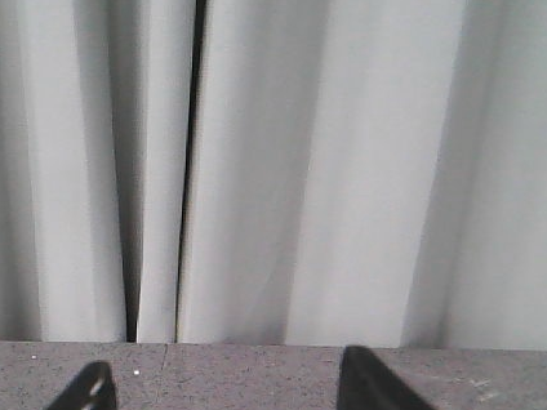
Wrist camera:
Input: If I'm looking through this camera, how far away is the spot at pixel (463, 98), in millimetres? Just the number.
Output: 597
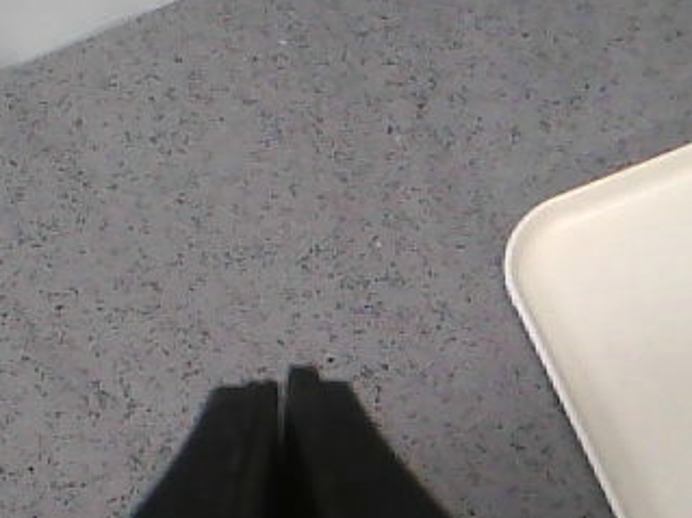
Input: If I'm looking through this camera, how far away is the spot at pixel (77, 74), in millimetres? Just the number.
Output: 570
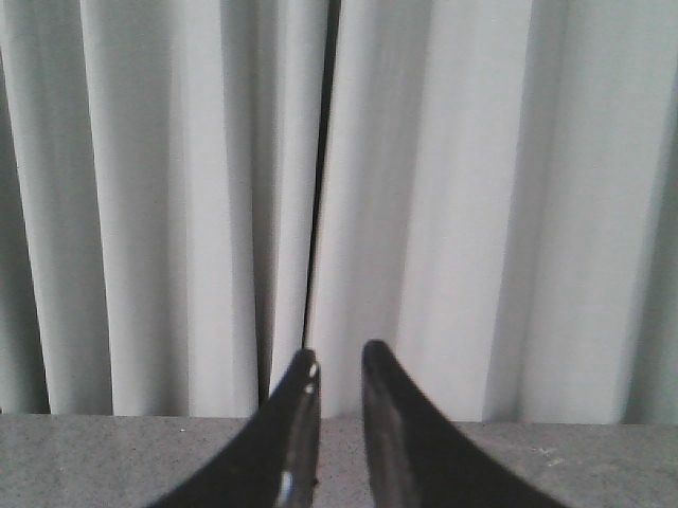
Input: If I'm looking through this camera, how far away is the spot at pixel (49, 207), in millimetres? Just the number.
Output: 626
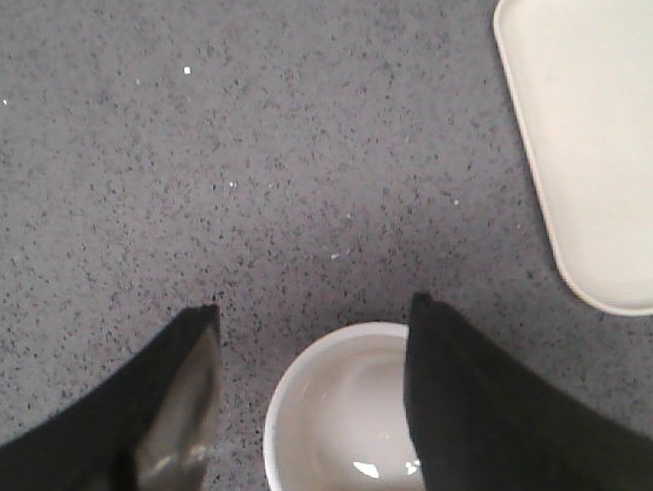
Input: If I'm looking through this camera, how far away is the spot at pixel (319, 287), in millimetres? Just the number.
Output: 347
